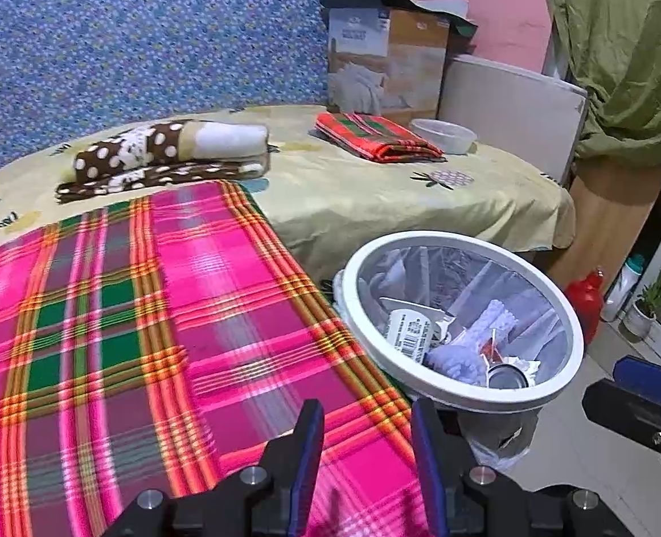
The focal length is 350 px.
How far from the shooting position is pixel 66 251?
337 millimetres

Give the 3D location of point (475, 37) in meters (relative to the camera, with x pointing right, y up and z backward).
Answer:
(0.555, 0.986, -1.140)

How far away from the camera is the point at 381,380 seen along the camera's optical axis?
0.755ft

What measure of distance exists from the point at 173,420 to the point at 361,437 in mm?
119

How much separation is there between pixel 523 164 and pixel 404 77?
1.716ft

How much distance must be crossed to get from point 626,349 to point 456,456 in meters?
1.196

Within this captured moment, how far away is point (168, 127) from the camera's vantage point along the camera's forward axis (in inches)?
26.68

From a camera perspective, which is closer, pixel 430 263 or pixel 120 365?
pixel 120 365

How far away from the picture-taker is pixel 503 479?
0.066m

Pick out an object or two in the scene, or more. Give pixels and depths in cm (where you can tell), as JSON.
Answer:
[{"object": "rolled brown polka-dot blanket", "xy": [172, 151], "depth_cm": 68.1}, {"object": "small white bowl", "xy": [445, 135]}, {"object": "blue flowered panel", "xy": [155, 29]}, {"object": "cardboard box", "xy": [388, 63], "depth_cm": 106.8}, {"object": "folded red plaid cloth", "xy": [377, 137], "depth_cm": 92.0}, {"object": "small potted plant", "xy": [647, 305], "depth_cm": 78.1}]

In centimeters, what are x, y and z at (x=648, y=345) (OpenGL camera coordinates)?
(105.3, -21.3, -79.5)

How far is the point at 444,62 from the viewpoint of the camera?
1242 millimetres

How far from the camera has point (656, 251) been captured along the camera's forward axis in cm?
75.4

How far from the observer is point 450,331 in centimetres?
36.7

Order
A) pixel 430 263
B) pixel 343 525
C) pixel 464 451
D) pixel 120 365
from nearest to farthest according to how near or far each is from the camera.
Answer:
pixel 464 451 → pixel 343 525 → pixel 120 365 → pixel 430 263

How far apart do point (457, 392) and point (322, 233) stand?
0.451m

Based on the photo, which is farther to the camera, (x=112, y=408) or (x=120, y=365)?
(x=120, y=365)

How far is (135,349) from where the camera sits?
0.772 ft
